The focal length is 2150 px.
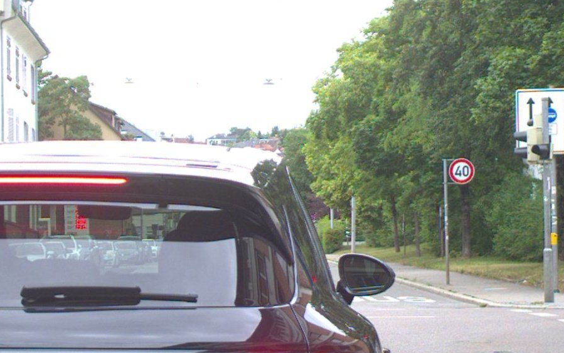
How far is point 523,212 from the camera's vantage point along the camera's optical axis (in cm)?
7200

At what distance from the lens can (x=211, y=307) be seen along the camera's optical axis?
5339mm

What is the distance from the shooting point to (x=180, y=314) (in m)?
5.35

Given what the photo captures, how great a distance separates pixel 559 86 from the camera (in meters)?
41.7

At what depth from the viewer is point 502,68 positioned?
51881 millimetres

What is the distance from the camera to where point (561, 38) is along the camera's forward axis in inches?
1676

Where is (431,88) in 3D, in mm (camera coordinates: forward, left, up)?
(62731, -4348, 2528)

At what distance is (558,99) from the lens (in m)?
41.7

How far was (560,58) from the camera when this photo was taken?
43.2 m

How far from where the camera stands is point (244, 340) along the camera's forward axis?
17.7ft
